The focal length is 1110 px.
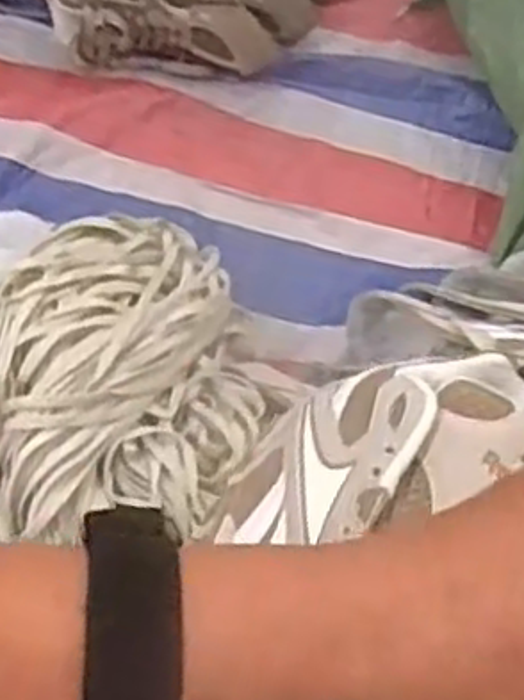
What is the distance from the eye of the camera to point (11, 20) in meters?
1.074

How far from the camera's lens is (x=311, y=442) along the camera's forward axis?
450 millimetres

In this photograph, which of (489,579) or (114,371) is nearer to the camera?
(489,579)

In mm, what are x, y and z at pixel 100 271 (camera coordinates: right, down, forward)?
(-116, -57, 795)

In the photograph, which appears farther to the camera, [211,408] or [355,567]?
[211,408]

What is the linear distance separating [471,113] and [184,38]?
27.5 centimetres

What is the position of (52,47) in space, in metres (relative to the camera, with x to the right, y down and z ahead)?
(-0.198, -0.286, 1.040)

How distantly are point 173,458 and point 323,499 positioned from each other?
13.35 inches

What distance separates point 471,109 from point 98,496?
20.87 inches

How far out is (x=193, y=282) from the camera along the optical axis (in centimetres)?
83.2

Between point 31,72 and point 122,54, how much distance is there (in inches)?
3.69

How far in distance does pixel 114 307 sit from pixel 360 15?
492mm

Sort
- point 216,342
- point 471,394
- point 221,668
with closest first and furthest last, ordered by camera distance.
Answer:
point 221,668 → point 471,394 → point 216,342

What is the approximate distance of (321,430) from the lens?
45.2 centimetres

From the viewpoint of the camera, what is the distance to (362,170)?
40.46 inches

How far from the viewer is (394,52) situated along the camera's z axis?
1.086 m

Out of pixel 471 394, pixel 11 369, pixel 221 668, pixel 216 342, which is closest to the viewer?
pixel 221 668

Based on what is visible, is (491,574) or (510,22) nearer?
(491,574)

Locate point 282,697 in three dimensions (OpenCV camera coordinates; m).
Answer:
(0.005, 0.078, 0.249)

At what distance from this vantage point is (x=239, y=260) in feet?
3.223

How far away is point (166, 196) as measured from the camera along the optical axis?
964mm

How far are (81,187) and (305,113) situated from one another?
0.226 meters

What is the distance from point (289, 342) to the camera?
912mm
